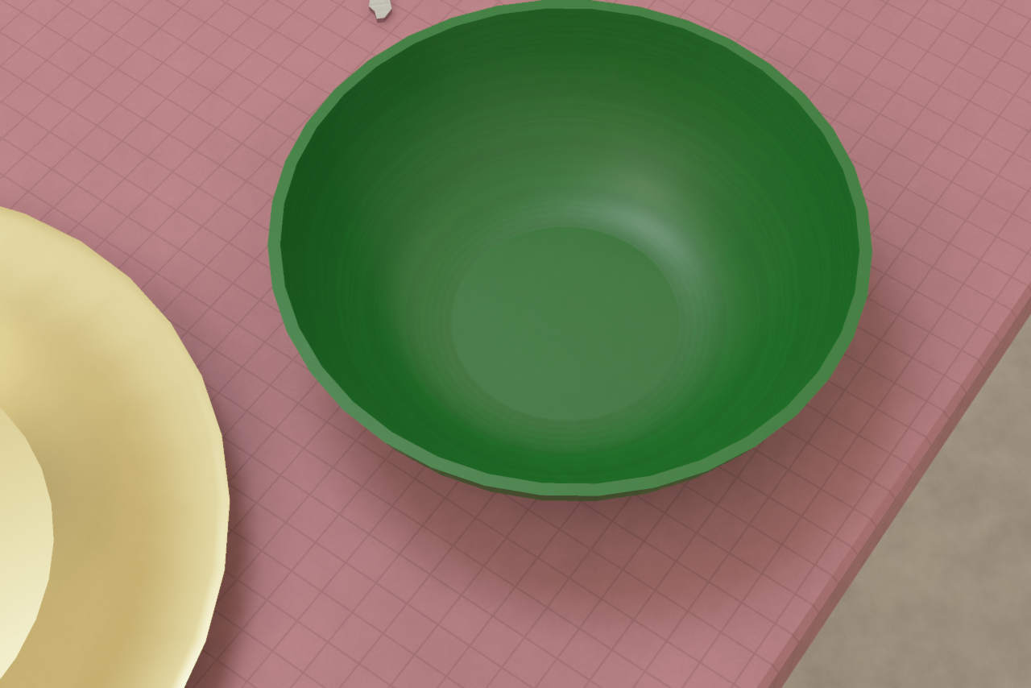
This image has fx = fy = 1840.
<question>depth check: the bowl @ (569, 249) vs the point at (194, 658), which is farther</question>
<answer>the bowl @ (569, 249)</answer>
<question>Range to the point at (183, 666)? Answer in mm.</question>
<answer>approximately 412 millimeters</answer>
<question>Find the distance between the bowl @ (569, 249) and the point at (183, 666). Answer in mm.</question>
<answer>approximately 151 millimeters</answer>
